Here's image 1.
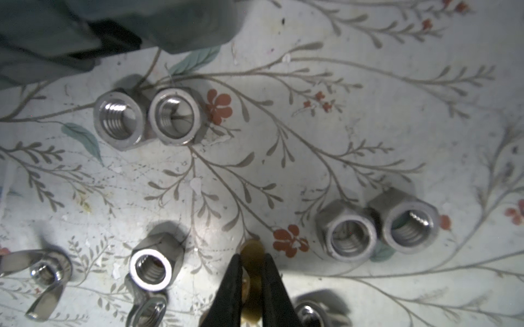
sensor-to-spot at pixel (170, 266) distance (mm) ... 93
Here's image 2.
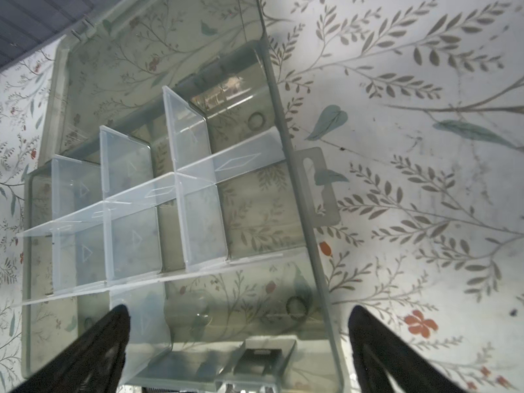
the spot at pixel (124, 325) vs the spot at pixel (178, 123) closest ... spot at pixel (124, 325)
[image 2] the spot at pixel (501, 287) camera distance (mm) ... 135
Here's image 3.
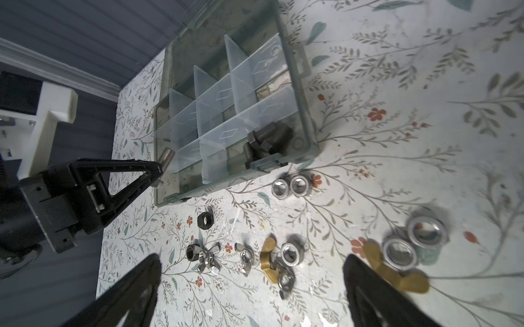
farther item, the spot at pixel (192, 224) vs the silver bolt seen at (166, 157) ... spot at pixel (192, 224)
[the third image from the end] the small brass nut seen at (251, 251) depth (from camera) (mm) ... 98
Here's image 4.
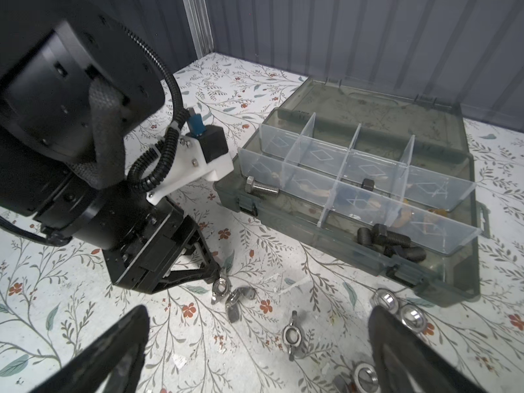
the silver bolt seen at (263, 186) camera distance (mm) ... 330
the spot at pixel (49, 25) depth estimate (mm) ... 87
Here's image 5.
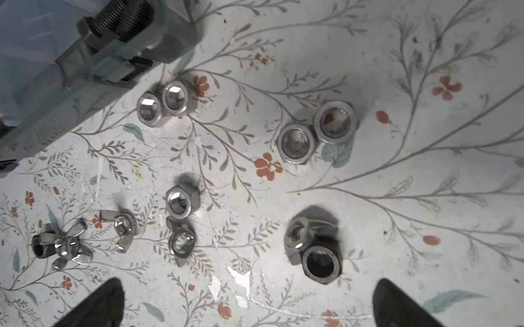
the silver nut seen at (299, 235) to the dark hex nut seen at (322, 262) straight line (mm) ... 20
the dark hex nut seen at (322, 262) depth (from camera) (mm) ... 160
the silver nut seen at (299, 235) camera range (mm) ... 164
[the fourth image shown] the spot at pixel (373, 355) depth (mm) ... 98
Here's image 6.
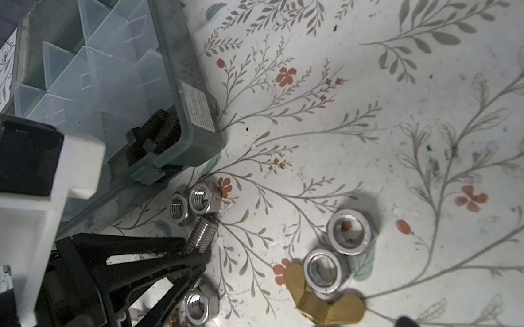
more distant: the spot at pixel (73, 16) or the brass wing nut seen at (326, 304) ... spot at pixel (73, 16)
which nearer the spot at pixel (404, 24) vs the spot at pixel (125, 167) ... spot at pixel (404, 24)
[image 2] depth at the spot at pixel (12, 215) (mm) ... 320
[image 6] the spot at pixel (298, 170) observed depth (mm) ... 200
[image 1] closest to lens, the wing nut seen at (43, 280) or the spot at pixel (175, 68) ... spot at pixel (175, 68)
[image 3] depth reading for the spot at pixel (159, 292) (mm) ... 381
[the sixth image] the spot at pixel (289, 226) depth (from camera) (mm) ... 200
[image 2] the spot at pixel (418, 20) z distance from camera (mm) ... 158
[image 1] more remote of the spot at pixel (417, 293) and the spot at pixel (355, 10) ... spot at pixel (417, 293)
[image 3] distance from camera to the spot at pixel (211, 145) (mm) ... 278
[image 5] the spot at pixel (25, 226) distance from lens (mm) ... 275
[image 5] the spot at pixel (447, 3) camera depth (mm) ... 132
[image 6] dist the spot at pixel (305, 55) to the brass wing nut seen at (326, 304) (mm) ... 148
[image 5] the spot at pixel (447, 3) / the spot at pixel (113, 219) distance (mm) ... 270
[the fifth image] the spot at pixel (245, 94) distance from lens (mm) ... 173
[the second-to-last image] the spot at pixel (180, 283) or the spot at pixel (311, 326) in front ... spot at pixel (311, 326)
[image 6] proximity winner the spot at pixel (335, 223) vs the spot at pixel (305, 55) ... spot at pixel (335, 223)
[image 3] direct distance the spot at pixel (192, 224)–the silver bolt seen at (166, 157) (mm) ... 152
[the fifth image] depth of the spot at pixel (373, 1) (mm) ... 142
